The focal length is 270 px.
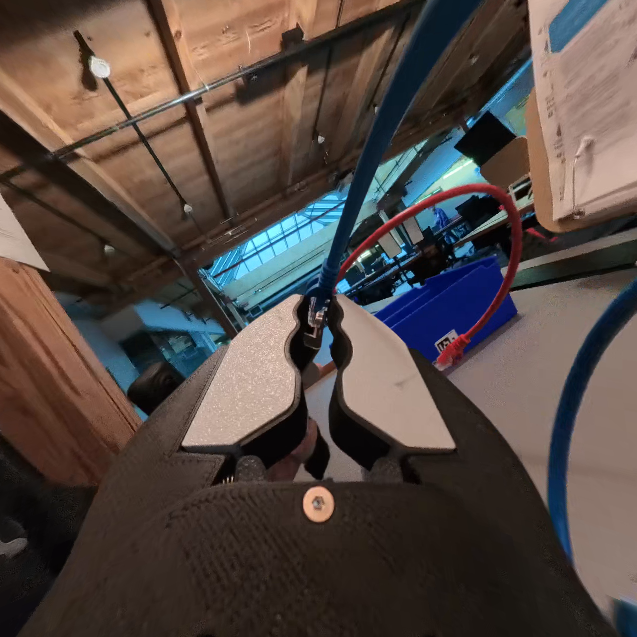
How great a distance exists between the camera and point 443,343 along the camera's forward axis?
0.411m

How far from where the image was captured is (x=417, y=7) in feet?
9.435

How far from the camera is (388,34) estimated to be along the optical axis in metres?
3.206

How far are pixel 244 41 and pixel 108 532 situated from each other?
379.8 cm

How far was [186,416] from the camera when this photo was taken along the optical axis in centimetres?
7.0

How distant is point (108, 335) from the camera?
4.927m

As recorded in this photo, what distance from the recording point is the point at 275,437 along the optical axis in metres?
0.069

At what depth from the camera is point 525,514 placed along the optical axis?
52 mm

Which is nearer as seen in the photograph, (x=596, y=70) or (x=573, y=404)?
(x=573, y=404)

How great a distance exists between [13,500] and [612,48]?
2.707 ft

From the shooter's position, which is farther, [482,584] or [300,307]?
[300,307]

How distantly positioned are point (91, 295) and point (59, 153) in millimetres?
3240

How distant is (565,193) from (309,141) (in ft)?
17.210

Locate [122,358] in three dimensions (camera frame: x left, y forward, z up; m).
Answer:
(3.575, 4.868, -0.722)

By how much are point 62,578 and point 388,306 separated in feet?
1.977

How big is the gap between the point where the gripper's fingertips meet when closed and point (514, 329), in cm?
38.4

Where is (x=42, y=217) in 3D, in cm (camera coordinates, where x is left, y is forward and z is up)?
(312.8, 303.0, 114.2)

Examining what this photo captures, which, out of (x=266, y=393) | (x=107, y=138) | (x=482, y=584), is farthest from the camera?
(x=107, y=138)

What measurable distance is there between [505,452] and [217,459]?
0.067 meters

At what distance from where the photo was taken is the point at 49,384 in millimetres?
637

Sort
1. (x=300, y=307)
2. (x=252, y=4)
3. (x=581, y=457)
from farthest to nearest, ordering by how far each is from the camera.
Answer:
(x=252, y=4)
(x=581, y=457)
(x=300, y=307)

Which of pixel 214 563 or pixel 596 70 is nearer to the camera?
pixel 214 563

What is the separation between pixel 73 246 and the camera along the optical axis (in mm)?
3678

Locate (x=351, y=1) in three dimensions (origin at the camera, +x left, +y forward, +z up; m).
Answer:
(-0.352, 2.881, 3.417)

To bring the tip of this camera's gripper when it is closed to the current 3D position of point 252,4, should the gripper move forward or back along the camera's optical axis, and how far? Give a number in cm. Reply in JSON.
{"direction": "forward", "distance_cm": 221.6}

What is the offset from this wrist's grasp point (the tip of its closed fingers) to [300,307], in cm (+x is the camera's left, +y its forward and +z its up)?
(0.8, -2.7, -0.3)

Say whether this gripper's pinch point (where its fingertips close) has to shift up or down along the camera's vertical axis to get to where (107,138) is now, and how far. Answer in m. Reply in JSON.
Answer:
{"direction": "up", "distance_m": 1.788}
